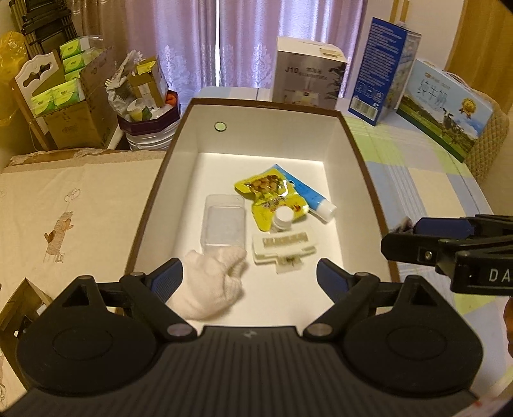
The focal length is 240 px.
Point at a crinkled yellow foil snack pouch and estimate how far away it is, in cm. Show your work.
Location: (269, 187)
Opposite edges: (251, 209), (292, 185)
Apparent span = √((292 - 251)² + (209 - 185)²) = 48 px
Real span ≈ 7.4 cm
Distance = focal length · real span / apparent span = 240 · 7.4 / 48 = 37.0 cm
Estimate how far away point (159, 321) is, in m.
0.063
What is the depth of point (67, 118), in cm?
72.6
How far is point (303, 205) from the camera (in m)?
0.343
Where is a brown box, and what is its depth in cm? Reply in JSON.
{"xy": [148, 86], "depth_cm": 82.9}
